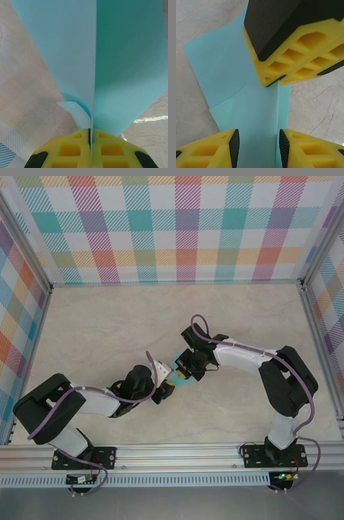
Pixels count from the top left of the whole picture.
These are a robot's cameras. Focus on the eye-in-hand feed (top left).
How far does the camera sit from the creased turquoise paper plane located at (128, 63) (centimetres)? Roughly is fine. About 9 centimetres
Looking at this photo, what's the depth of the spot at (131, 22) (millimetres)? About 72 millimetres
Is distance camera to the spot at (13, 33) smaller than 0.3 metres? Yep
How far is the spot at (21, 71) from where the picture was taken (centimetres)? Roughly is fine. About 15 centimetres
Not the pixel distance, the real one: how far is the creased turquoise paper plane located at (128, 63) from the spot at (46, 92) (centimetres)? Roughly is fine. About 11 centimetres
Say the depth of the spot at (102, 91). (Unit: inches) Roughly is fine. About 4 inches
